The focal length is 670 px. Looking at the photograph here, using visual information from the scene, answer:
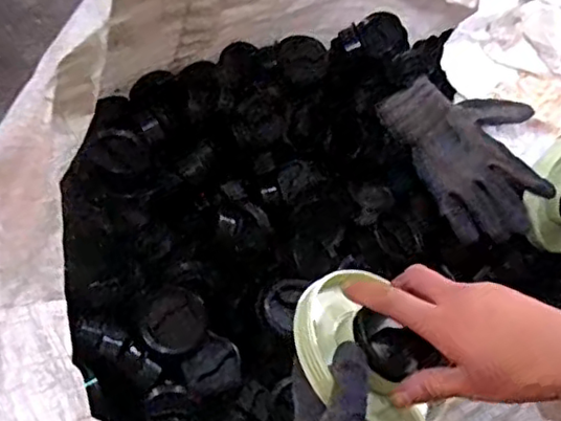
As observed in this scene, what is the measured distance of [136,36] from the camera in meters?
0.703

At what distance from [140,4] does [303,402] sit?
1.377ft

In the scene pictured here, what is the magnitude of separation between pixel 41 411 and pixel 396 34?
643 millimetres

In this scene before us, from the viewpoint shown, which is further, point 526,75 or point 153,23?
point 526,75

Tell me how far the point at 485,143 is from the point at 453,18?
0.859ft

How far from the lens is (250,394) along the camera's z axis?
0.688 metres

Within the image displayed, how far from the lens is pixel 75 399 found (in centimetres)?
58.5

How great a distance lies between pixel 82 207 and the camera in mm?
683

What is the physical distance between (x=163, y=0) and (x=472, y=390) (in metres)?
0.489

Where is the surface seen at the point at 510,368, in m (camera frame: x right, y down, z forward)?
(0.139, 0.095, 0.406)

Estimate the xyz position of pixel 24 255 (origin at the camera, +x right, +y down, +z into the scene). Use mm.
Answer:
(-217, 38, 570)

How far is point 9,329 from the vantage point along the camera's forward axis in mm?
557

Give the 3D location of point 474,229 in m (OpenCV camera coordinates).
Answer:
(0.212, 0.021, 0.732)

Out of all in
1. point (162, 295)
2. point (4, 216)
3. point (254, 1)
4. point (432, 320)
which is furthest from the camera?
point (254, 1)

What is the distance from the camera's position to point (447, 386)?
428mm

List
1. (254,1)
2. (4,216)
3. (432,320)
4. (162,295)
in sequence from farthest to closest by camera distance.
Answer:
(254,1), (162,295), (4,216), (432,320)

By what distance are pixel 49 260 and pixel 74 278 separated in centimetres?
7.6

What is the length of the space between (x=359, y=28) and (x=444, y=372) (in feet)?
1.907

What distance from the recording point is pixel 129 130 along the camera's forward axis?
0.732 m

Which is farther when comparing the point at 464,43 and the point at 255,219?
the point at 464,43

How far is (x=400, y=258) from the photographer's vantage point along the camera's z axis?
76.5 centimetres

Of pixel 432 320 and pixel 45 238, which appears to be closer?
pixel 432 320

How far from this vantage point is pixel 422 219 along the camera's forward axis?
0.797m
